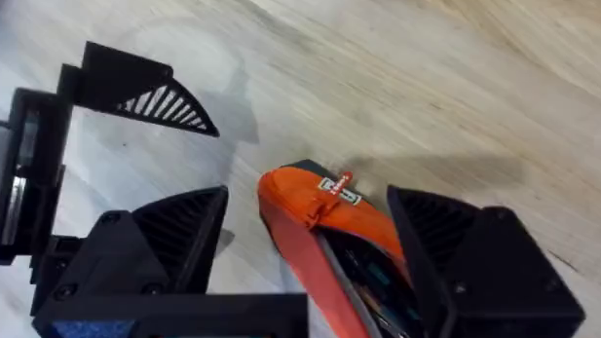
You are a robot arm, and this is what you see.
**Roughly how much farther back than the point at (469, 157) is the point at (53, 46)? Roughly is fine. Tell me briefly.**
The point at (53, 46) is 10 cm farther back.

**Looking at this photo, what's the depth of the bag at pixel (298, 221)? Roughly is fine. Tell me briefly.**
The depth is 27 cm.

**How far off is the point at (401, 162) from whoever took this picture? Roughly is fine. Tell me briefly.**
I'd say 34 cm.

